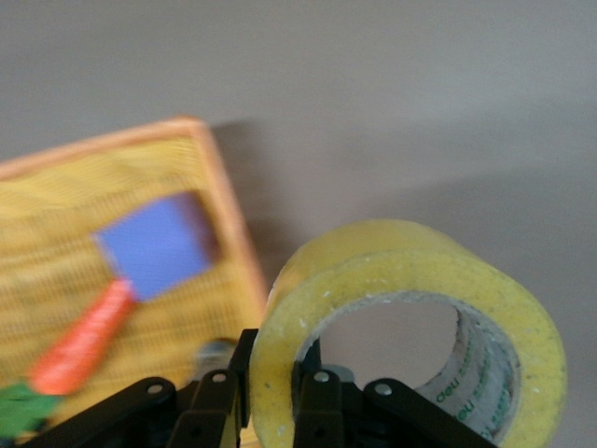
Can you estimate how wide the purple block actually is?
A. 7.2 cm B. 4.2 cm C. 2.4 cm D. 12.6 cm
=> A
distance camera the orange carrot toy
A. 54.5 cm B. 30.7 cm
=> B
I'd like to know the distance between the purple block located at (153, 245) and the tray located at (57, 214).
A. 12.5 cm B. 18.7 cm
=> A
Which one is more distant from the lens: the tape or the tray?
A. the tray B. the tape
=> A
